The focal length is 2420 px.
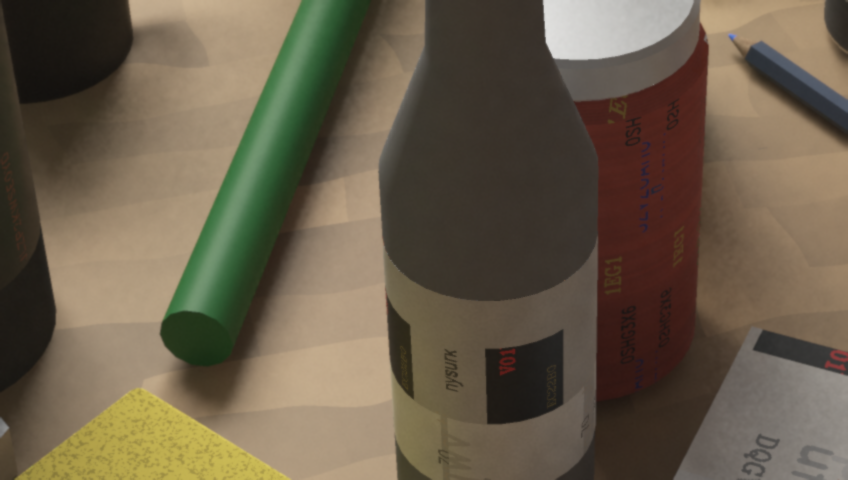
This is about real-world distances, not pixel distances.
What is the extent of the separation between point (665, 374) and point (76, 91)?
27.1 centimetres

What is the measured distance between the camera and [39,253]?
2.615 feet

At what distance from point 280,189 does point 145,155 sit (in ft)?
0.241

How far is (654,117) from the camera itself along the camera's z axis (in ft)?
2.326

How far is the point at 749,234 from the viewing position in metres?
0.845

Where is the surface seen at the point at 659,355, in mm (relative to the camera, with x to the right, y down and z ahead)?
(75, 37, 775)

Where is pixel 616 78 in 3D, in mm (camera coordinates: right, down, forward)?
(55, -47, 698)

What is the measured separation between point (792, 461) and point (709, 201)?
0.162m

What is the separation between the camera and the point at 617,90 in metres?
0.701

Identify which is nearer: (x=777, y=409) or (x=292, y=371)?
(x=777, y=409)

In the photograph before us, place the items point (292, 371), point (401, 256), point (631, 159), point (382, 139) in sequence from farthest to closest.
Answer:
point (382, 139), point (292, 371), point (631, 159), point (401, 256)

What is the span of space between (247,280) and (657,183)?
0.155m

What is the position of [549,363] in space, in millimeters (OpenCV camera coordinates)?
(35, 34, 672)

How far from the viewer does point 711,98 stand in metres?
0.905

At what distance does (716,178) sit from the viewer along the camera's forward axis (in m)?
0.869

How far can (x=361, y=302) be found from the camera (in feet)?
2.708

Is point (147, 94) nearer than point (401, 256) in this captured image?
No

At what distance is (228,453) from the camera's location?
2.353ft

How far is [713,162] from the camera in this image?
876 millimetres

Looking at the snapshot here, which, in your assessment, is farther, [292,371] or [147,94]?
[147,94]

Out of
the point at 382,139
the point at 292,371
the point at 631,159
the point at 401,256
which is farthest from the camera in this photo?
the point at 382,139

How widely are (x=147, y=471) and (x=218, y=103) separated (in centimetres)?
23.4

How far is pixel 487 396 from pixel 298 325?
156mm
